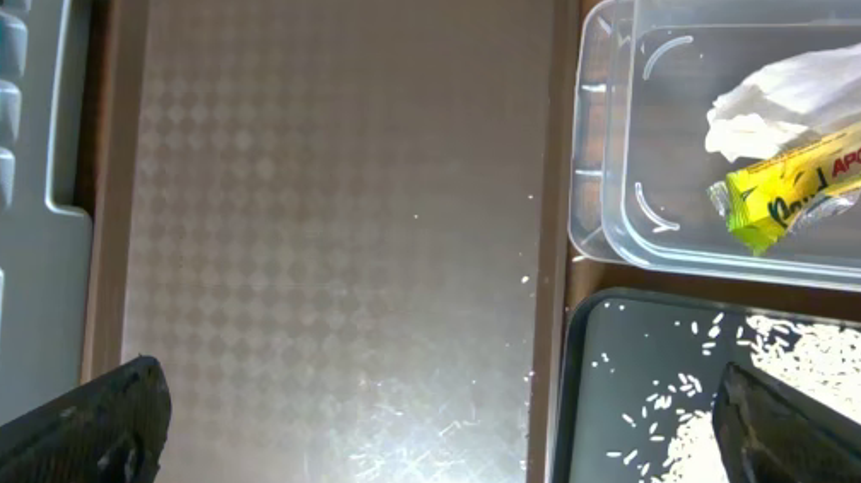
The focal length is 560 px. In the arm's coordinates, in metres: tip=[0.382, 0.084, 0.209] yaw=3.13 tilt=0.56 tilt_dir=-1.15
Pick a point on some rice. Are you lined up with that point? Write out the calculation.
Rice: pixel (849, 362)
Where the gripper would land: (536, 299)
Error right in the picture ~ 0.148 m
Error up in the picture ~ -0.025 m
Picture right, in the arm's axes = (cos(yaw), sin(yaw)) = (cos(3.13), sin(3.13)) = (-1.000, 0.012)
Picture up, in the arm's axes = (-sin(yaw), cos(yaw)) = (-0.012, -1.000)
Move = error right * picture right + error up * picture up = 0.148 * (-1.000, 0.012) + (-0.025) * (-0.012, -1.000) = (-0.148, 0.027) m
Target = tip + move = (0.382, 0.084) + (-0.148, 0.027) = (0.234, 0.111) m
Length of the move = sqrt((-0.148)**2 + 0.027**2) = 0.150 m
Lined up (within 0.02 m)? 0.150 >= 0.02, so no
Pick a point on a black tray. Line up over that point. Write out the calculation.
Black tray: pixel (610, 396)
Where the gripper would land: (536, 299)
Error right in the picture ~ 0.039 m
Error up in the picture ~ -0.050 m
Picture right, in the arm's axes = (cos(yaw), sin(yaw)) = (cos(3.13), sin(3.13)) = (-1.000, 0.012)
Picture up, in the arm's axes = (-sin(yaw), cos(yaw)) = (-0.012, -1.000)
Move = error right * picture right + error up * picture up = 0.039 * (-1.000, 0.012) + (-0.050) * (-0.012, -1.000) = (-0.038, 0.050) m
Target = tip + move = (0.382, 0.084) + (-0.038, 0.050) = (0.344, 0.134) m
Length of the move = sqrt((-0.038)**2 + 0.050**2) = 0.063 m
Lined up before the move (within 0.02 m)? 0.063 >= 0.02, so no
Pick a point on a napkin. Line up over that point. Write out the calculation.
Napkin: pixel (796, 72)
Where the gripper would land: (536, 299)
Error right in the picture ~ 0.123 m
Error up in the picture ~ 0.110 m
Picture right, in the arm's axes = (cos(yaw), sin(yaw)) = (cos(3.13), sin(3.13)) = (-1.000, 0.012)
Picture up, in the arm's axes = (-sin(yaw), cos(yaw)) = (-0.012, -1.000)
Move = error right * picture right + error up * picture up = 0.123 * (-1.000, 0.012) + 0.110 * (-0.012, -1.000) = (-0.124, -0.109) m
Target = tip + move = (0.382, 0.084) + (-0.124, -0.109) = (0.258, -0.025) m
Length of the move = sqrt((-0.124)**2 + (-0.109)**2) = 0.165 m
Lined up before the move (within 0.02 m)? 0.165 >= 0.02, so no
